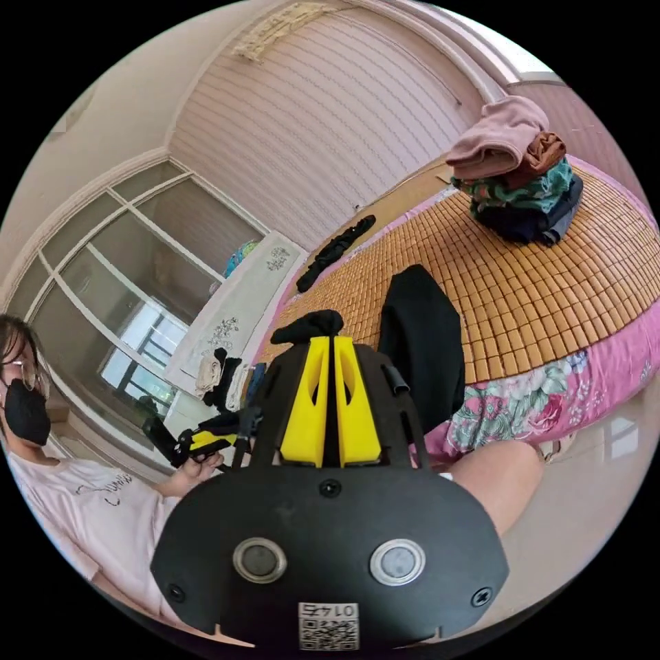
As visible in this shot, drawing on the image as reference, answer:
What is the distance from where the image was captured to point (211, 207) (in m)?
1.982

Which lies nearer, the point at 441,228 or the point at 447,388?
the point at 447,388

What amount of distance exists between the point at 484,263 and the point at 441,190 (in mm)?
748

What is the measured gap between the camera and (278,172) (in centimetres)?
162.4

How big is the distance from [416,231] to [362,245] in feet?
1.496

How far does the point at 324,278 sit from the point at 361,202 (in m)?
1.206

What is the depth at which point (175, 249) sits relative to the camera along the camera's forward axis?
4.612 ft

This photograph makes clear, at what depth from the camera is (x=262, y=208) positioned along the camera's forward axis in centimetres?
203.2

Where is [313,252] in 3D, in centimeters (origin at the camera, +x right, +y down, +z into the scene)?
(-20.1, -102.7, 224.4)

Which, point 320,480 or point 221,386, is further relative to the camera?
point 221,386

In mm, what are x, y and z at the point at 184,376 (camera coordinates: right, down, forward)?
(-1078, 297, 1184)

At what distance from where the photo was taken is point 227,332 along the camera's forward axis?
1.492 metres

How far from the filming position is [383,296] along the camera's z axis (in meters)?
0.668

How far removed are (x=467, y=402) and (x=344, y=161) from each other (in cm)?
219.2

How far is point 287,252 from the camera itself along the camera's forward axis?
2200mm

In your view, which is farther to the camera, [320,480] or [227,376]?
[227,376]

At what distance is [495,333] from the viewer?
0.975 feet

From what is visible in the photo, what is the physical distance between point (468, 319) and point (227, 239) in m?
3.064

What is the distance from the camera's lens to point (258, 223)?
218.2 cm

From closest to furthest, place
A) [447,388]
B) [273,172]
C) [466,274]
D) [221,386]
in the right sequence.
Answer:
[447,388], [466,274], [221,386], [273,172]

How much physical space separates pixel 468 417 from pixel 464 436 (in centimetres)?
3.4

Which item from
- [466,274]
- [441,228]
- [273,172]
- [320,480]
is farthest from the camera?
[273,172]

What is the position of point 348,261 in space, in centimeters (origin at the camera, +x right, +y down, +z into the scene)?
(12.0, -46.3, 114.5)
